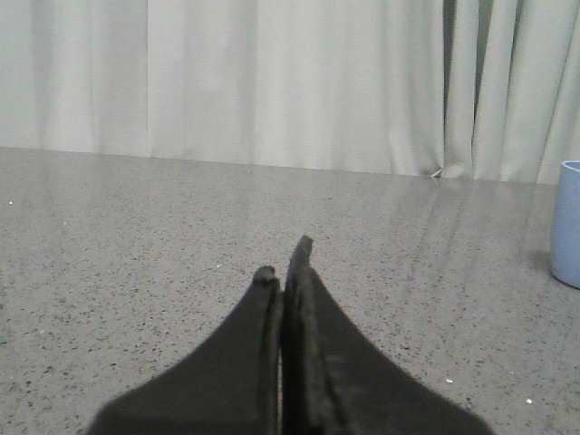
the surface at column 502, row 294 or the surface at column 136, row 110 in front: the surface at column 502, row 294
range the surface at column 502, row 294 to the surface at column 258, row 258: 21.3 cm
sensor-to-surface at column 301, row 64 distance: 74.6 cm
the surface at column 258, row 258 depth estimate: 41.4 cm
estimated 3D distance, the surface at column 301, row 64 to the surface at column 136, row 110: 29.0 cm
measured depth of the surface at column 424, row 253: 45.5 cm
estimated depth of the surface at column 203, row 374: 6.7 cm
